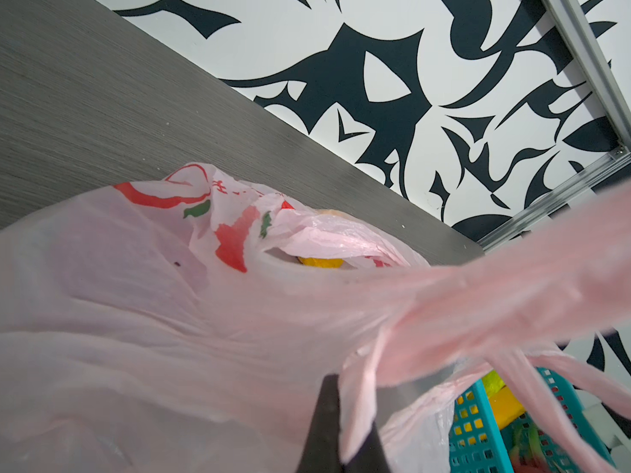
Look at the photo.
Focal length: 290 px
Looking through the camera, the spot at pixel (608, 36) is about 46.9 cm away.
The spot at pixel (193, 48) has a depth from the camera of 46.6 cm.
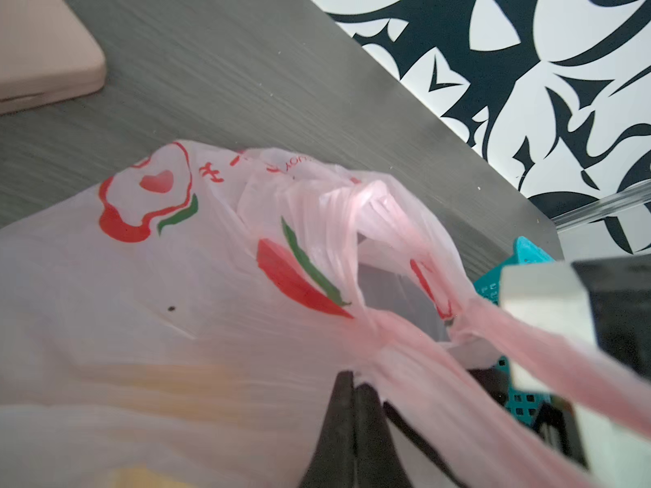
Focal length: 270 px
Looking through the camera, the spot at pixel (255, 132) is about 29.1 cm away.
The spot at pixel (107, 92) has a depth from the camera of 22.8 cm.
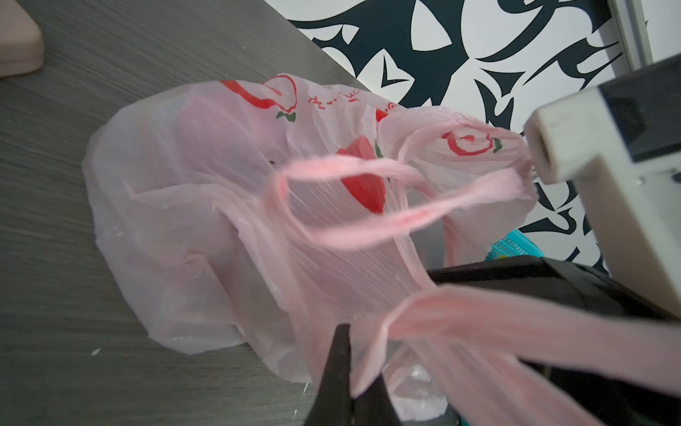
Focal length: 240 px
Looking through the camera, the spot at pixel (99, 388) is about 12.4 cm away.
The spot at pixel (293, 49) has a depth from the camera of 40.0 cm.
